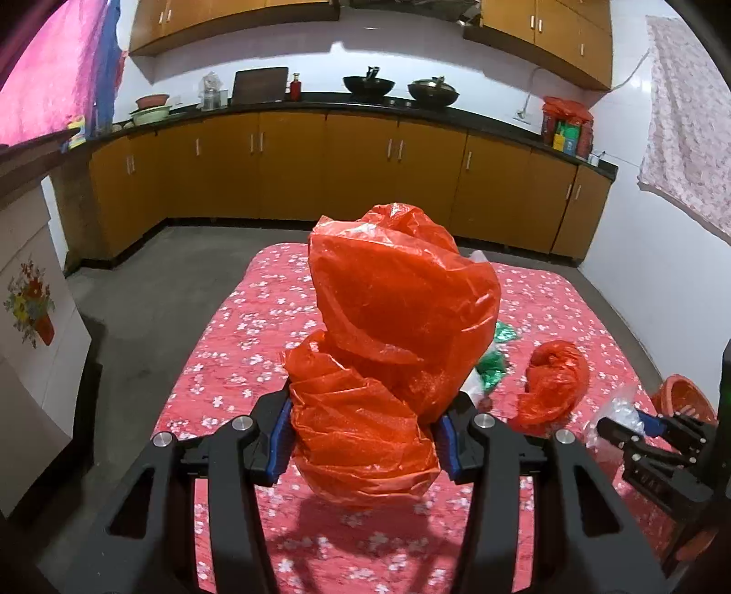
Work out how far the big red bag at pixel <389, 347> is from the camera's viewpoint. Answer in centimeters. 8.4 centimetres, roughly.
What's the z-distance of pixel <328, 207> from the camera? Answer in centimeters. That's 153.8 centimetres.
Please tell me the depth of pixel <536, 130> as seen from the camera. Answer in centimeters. The camera is 159.6 centimetres from pixel <536, 130>.
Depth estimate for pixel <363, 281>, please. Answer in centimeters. Estimated at 8.2 centimetres.
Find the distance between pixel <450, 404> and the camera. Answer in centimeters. Looks like 8.7 centimetres.
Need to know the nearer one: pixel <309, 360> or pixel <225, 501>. Pixel <225, 501> is the nearer one.
